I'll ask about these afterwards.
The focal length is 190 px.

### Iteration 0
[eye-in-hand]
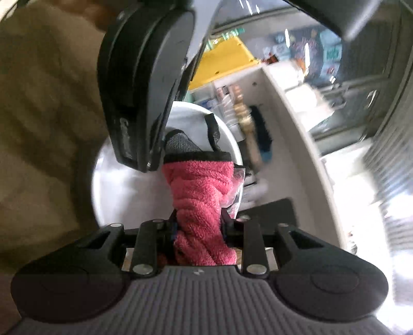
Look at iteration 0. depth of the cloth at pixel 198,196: 112 millimetres.

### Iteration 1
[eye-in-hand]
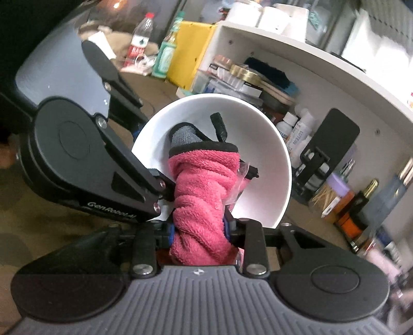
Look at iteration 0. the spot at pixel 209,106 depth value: 445 millimetres.
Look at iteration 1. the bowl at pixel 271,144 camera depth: 138 millimetres.
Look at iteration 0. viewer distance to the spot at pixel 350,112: 1635 millimetres.
